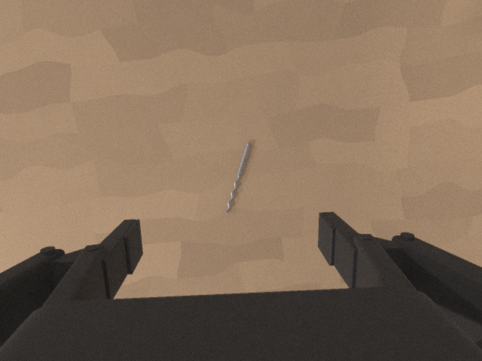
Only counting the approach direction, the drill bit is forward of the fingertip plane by 0.130 meters.
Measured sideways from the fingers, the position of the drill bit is 0.009 meters to the right.
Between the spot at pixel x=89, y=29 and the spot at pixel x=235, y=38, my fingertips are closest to the spot at pixel x=235, y=38.
